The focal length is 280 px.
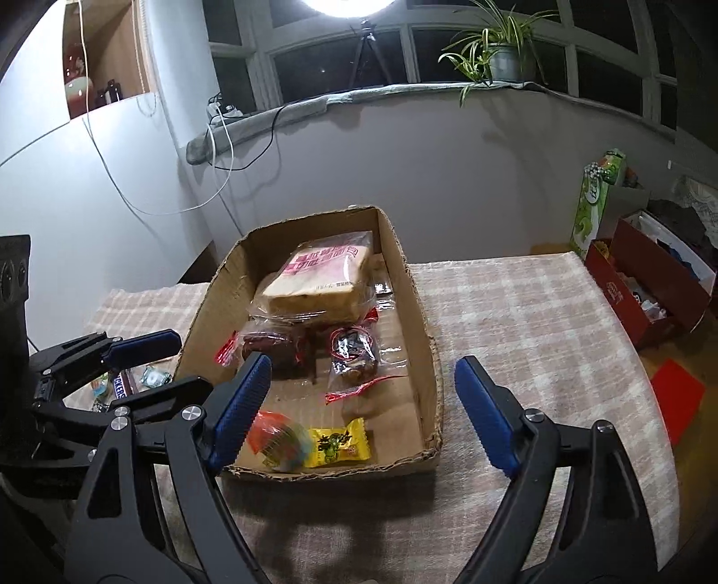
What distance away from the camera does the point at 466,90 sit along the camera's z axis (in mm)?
389

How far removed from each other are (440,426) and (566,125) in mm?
723

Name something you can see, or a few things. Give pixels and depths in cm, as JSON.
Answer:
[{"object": "plaid cloth", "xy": [530, 324], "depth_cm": 20.9}, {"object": "cardboard box", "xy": [418, 315], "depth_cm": 17.3}, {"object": "bagged bread loaf", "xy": [321, 283], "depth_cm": 21.4}, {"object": "yellow candy", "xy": [339, 443], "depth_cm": 14.7}]

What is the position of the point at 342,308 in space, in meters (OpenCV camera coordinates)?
(-0.013, 0.018, 0.202)

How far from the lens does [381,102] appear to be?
1.638 feet

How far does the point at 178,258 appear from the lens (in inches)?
24.76

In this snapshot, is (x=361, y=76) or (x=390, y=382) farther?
(x=361, y=76)

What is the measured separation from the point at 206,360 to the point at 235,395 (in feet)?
0.44

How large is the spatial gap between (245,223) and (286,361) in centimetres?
63.5

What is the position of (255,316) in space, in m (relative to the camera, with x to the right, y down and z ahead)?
(-0.108, 0.033, 0.269)

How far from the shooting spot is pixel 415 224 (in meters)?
0.68

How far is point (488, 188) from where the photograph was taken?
23.31 inches

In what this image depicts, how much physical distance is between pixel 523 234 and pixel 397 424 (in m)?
0.69

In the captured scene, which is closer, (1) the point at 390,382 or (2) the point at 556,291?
(1) the point at 390,382

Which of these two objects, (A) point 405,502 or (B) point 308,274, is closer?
(A) point 405,502

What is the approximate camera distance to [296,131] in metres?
0.56

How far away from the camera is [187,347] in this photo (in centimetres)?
17.4

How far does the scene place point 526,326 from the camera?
0.685 ft
